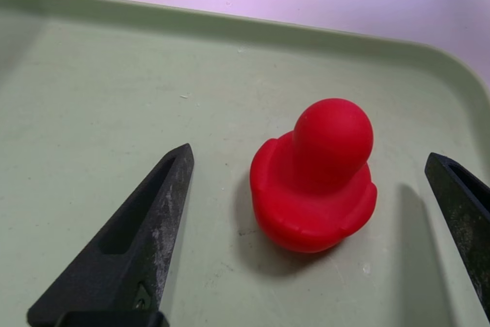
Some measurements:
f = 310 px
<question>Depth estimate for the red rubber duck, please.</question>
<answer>10.2 centimetres.</answer>
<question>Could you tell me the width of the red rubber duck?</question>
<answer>4.3 centimetres.</answer>
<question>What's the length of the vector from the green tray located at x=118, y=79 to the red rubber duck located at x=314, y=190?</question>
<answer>10.9 centimetres.</answer>
